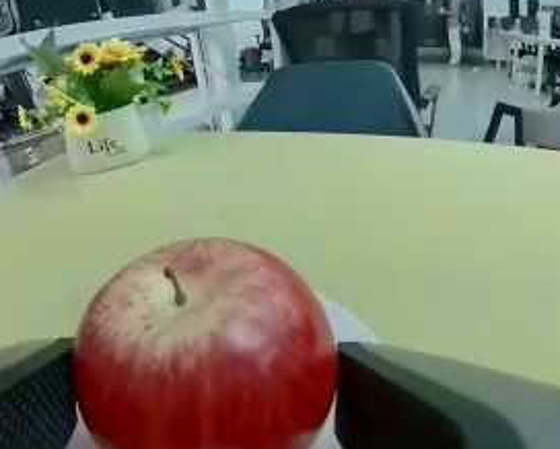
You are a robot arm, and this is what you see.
Quick check: how far is pixel (196,330) from pixel (400,58)? Answer in mm.
1079 mm.
Tell me by how much pixel (71,108) is farther from the camera than pixel (283,344). Answer in mm.
203 mm.
Give me the direct distance from the apple at (204,363) to pixel (122,380). Answer in mm.
19 mm.
